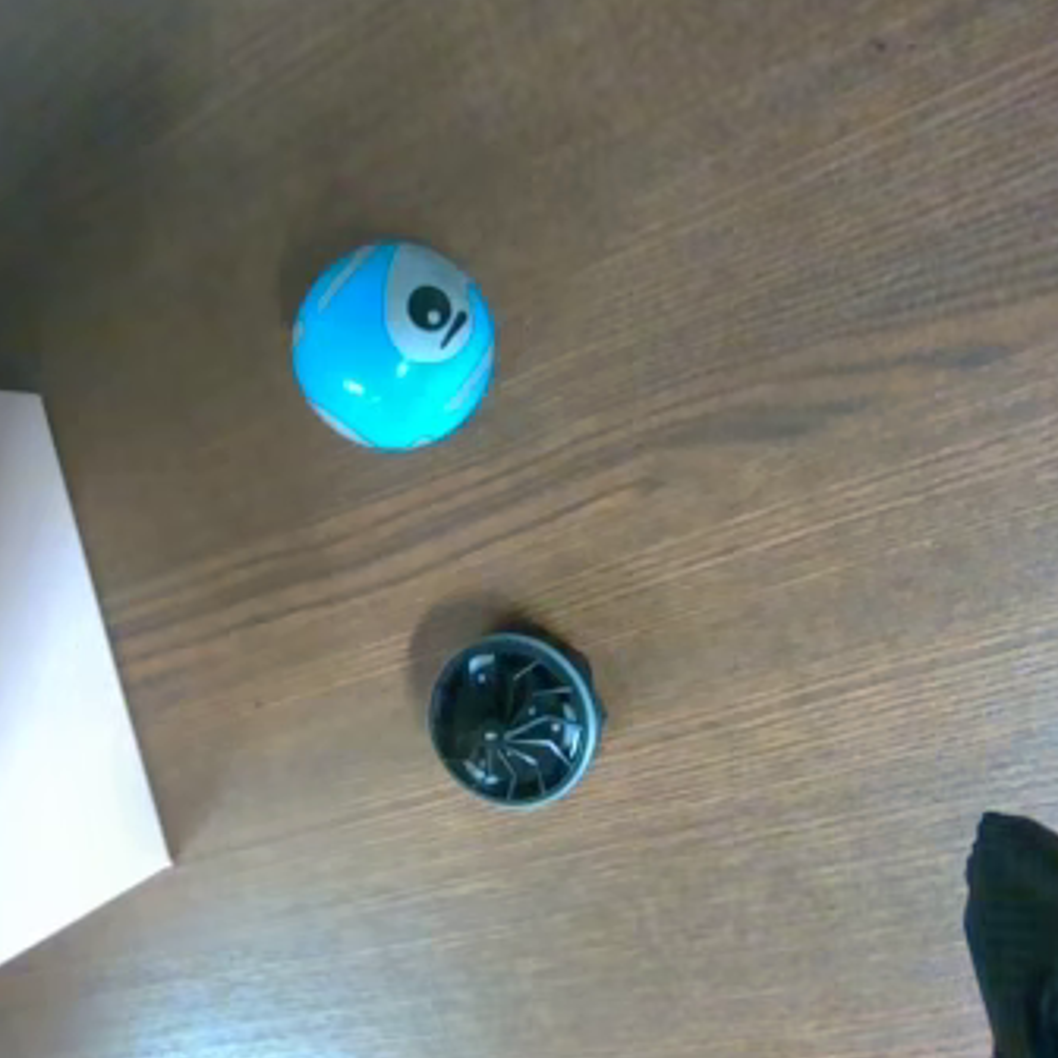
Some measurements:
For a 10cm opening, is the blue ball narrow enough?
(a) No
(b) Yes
(b)
